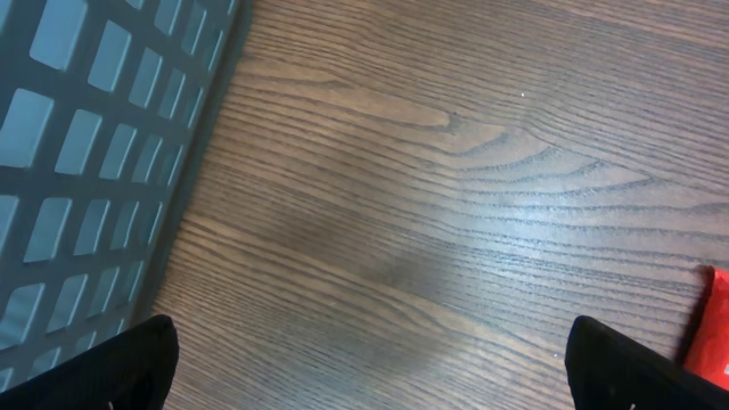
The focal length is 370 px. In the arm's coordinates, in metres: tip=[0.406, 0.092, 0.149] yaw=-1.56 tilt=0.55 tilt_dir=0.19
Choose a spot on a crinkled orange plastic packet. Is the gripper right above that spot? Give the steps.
Crinkled orange plastic packet: at (707, 359)
Going straight down, the gripper lands at: (389, 274)
Error right in the picture: about 0.185 m
Error up in the picture: about -0.043 m
Picture right, in the arm's axes = (cos(yaw), sin(yaw)) = (cos(-1.56), sin(-1.56)) = (0.011, -1.000)
Picture up, in the arm's axes = (-sin(yaw), cos(yaw)) = (1.000, 0.011)
Move = error right * picture right + error up * picture up = 0.185 * (0.011, -1.000) + (-0.043) * (1.000, 0.011) = (-0.041, -0.185) m
Goal = tip + move = (0.406, 0.092) + (-0.041, -0.185) = (0.365, -0.093) m
Length of the move = sqrt((-0.041)^2 + (-0.185)^2) = 0.189 m
Lined up (within 0.02 m)? 0.189 >= 0.02, so no
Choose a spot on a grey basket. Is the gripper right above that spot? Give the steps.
Grey basket: at (117, 66)
Going straight down, the gripper lands at: (389, 274)
Error right in the picture: about -0.107 m
Error up in the picture: about 0.095 m
Picture right, in the arm's axes = (cos(yaw), sin(yaw)) = (cos(-1.56), sin(-1.56)) = (0.011, -1.000)
Picture up, in the arm's axes = (-sin(yaw), cos(yaw)) = (1.000, 0.011)
Move = error right * picture right + error up * picture up = -0.107 * (0.011, -1.000) + 0.095 * (1.000, 0.011) = (0.094, 0.108) m
Goal = tip + move = (0.406, 0.092) + (0.094, 0.108) = (0.500, 0.200) m
Length of the move = sqrt(0.094^2 + 0.108^2) = 0.143 m
Lined up (within 0.02 m)? 0.143 >= 0.02, so no
